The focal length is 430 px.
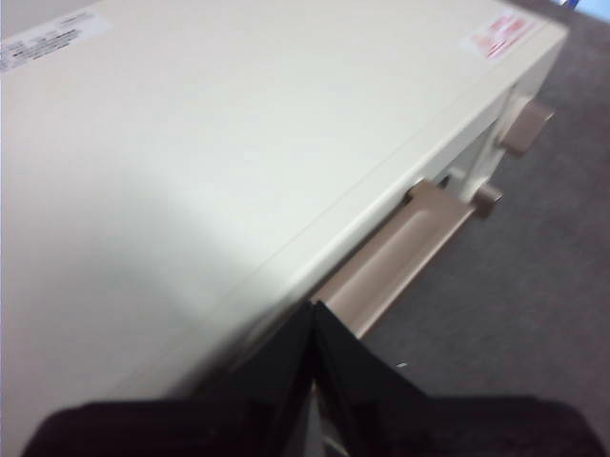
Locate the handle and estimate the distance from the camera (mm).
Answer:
(396, 252), 174 mm

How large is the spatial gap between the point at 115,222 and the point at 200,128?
0.188ft

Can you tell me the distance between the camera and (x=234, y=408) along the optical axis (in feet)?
0.185

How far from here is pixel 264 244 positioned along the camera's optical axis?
15.8cm

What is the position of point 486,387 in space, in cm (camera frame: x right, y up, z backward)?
(13.3, -12.1, -33.3)

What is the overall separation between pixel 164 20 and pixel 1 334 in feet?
0.596

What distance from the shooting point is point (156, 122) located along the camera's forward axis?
7.60 inches

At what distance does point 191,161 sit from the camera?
0.592 ft

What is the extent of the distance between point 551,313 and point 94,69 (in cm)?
37.6

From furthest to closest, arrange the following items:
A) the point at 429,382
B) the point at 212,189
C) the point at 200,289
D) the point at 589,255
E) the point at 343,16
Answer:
the point at 589,255 > the point at 429,382 > the point at 343,16 > the point at 212,189 > the point at 200,289

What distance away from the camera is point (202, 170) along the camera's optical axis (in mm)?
178

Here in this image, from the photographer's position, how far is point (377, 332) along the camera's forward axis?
0.356 metres

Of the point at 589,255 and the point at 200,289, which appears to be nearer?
the point at 200,289

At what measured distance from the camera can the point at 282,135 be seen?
0.191 meters

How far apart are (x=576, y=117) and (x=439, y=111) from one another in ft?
1.347

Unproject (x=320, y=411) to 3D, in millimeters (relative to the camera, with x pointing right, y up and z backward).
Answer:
(2, -47, -112)

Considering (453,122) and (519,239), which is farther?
(519,239)

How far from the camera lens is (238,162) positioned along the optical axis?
7.12 inches
